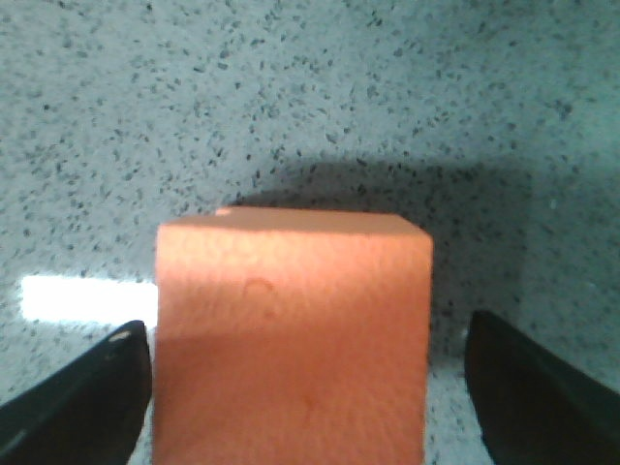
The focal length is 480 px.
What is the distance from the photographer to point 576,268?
16.2cm

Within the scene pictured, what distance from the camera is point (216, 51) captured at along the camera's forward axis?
162mm

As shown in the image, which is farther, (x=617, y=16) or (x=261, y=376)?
(x=617, y=16)

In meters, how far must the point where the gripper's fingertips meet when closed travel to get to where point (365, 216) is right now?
0.052

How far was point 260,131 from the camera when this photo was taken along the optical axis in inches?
6.44

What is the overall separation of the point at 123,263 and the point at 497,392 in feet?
0.414

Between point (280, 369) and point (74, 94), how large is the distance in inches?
4.81

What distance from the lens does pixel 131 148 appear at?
166 millimetres

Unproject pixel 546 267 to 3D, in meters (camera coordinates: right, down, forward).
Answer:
(0.081, 0.016, 0.163)

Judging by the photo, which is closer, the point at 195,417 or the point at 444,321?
the point at 195,417

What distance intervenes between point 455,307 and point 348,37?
0.099m

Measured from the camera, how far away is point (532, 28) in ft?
0.518

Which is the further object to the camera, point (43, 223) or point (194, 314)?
point (43, 223)

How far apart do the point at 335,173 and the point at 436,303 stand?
0.057 m

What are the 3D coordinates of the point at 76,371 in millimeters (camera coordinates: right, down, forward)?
(-42, 27, 88)

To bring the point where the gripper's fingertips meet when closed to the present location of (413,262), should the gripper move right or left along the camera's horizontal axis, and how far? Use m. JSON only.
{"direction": "right", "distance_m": 0.020}

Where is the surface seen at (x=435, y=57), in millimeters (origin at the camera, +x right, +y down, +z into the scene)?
(43, -54, 160)

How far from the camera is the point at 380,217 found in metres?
0.151

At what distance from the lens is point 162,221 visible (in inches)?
6.57

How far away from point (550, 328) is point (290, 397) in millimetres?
105

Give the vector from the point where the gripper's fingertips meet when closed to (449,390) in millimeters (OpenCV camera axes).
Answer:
(46, 27, 51)

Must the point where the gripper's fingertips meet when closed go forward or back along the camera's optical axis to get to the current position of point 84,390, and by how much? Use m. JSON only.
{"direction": "back", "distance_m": 0.033}

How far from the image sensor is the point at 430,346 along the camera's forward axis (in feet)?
0.545

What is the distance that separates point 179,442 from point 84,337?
0.083 m

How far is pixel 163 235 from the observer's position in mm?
105
